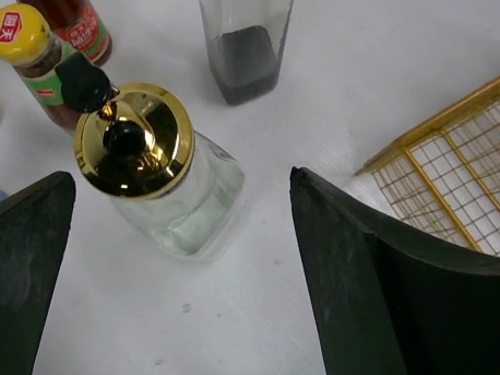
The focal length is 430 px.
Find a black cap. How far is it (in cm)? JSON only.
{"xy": [86, 86], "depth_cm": 8.3}
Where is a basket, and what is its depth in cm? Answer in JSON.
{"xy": [460, 177], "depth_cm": 35.7}
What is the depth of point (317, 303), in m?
0.12
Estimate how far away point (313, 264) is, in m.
0.12
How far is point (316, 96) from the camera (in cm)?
39.7
